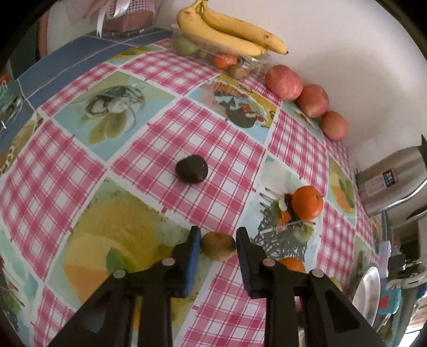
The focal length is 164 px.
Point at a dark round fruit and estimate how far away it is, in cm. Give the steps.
Pixel: (191, 170)
Edges: (177, 178), (207, 163)
Span in pixels = sqrt((207 - 177)^2 + (178 - 163)^2) = 34 px
True span: about 2.7 cm
Depth = focal length * true span / span in pixels = 164 * 2.7 / 34 = 13.0 cm
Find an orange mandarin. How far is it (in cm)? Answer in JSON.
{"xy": [307, 202], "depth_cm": 15.5}
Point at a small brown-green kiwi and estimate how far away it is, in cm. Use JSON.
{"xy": [218, 246], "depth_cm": 11.4}
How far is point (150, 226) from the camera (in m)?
0.118
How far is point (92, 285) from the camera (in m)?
0.081
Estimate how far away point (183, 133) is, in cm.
16.1
